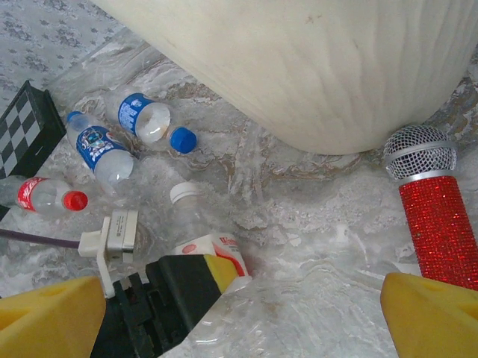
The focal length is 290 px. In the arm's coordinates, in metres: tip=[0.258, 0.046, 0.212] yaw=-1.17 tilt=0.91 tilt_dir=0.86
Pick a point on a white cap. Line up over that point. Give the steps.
White cap: at (184, 189)
Going straight down, the gripper lands at: (354, 284)
Offset right in the image ≈ -0.188 m
Offset up in the image ≈ 0.118 m
Image right, in the arm's axes = (cos(yaw), sin(yaw)) = (cos(-1.17), sin(-1.17)) = (0.390, -0.921)
Image up, in the arm's axes = (-sin(yaw), cos(yaw)) = (0.921, 0.390)
Move = offset right × image right + offset up × image up = -0.188 × (0.390, -0.921) + 0.118 × (0.921, 0.390) = (0.035, 0.219) m
New position = tip + move = (0.258, 0.046) + (0.035, 0.219) = (0.293, 0.265) m
Distance to move = √(0.035² + 0.219²) = 0.222 m
Already lined up (within 0.02 m)? 0.222 ≥ 0.02, so no
